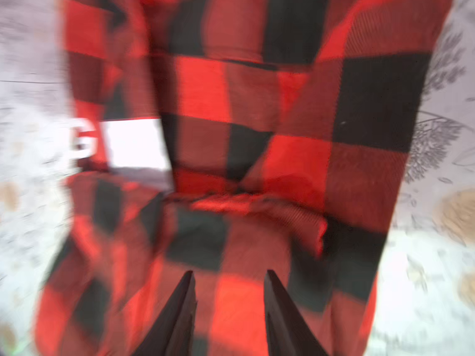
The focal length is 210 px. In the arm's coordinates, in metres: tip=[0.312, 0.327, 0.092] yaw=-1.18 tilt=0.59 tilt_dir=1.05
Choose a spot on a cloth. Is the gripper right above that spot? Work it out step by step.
Cloth: at (277, 76)
Where the gripper would land: (261, 234)
Offset right in the picture ≈ 0.014 m
Offset up in the picture ≈ 0.103 m
Picture right, in the arm's axes = (cos(yaw), sin(yaw)) = (cos(-1.18), sin(-1.18)) = (0.381, -0.925)
Picture up, in the arm's axes = (-sin(yaw), cos(yaw)) = (0.925, 0.381)
Move = offset right * picture right + offset up * picture up = 0.014 * (0.381, -0.925) + 0.103 * (0.925, 0.381) = (0.101, 0.026) m
New position = tip + move = (0.312, 0.327) + (0.101, 0.026) = (0.413, 0.353) m
Distance to move = sqrt(0.101^2 + 0.026^2) = 0.104 m
Lined up (within 0.02 m)? 0.104 >= 0.02, so no
